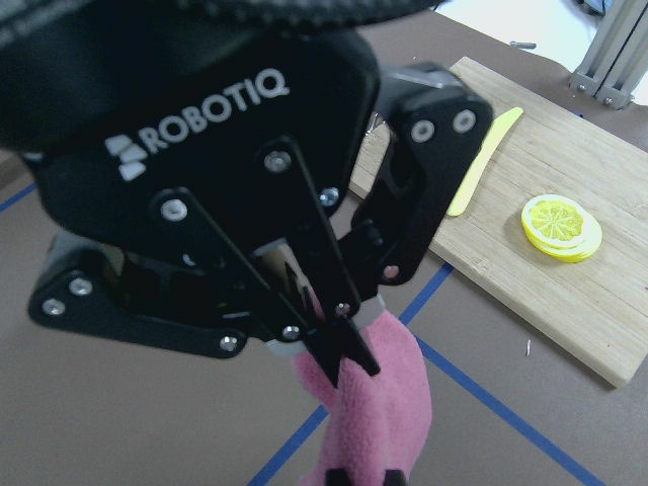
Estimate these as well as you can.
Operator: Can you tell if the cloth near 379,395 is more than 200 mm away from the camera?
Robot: Nope.
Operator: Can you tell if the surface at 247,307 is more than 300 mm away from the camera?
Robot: Nope.
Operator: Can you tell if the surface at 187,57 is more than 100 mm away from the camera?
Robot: Nope.
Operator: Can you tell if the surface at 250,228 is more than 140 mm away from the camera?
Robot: Nope.
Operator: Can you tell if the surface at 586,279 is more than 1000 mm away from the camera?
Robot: Nope.
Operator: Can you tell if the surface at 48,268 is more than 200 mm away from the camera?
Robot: Nope.
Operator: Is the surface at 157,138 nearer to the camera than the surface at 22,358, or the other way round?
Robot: The surface at 157,138.
